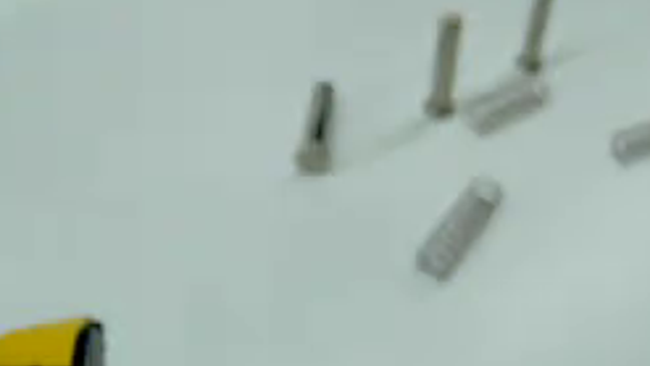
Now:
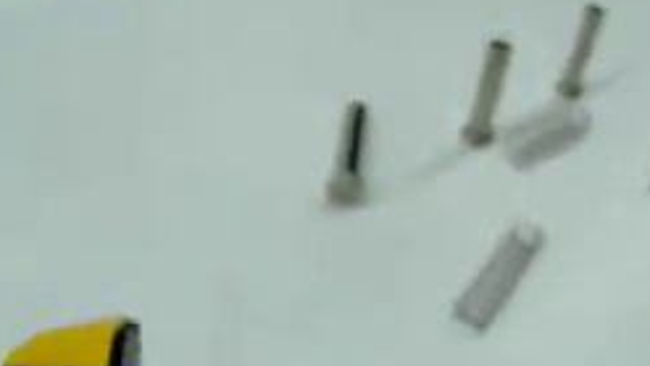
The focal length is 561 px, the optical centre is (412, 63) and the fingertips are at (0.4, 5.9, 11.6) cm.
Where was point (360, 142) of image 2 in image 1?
[327, 115]
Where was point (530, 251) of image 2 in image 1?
[490, 206]
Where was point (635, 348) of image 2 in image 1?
[599, 297]
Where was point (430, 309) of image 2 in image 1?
[391, 263]
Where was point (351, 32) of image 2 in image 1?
[315, 30]
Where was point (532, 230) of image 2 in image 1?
[492, 187]
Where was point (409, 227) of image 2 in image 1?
[373, 192]
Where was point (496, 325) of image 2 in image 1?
[457, 275]
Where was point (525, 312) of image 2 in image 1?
[486, 262]
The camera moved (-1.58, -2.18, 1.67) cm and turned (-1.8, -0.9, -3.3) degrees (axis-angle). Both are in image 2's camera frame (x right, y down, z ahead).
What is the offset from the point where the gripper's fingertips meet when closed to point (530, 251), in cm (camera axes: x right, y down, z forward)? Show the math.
In image 1: (490, 206)
Lens distortion: too large to triangulate
Depth by eye: about 23.0 cm
Right of the camera: about 5.1 cm
Down from the camera: about 8.2 cm
Offset = (right, down, depth) - fingertips = (5.1, 8.2, 23.0) - (0.4, 5.9, 11.6) = (4.7, 2.3, 11.4) cm
Would the fingertips close on that exact spot? no
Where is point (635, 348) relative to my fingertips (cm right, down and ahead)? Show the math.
In image 1: (599, 297)
Lens distortion: too large to triangulate
Depth by eye: about 19.6 cm
Right of the camera: about 9.1 cm
Down from the camera: about 11.7 cm
Offset = (right, down, depth) - fingertips = (9.1, 11.7, 19.6) - (0.4, 5.9, 11.6) = (8.7, 5.8, 8.0) cm
Would the fingertips close on that exact spot? no
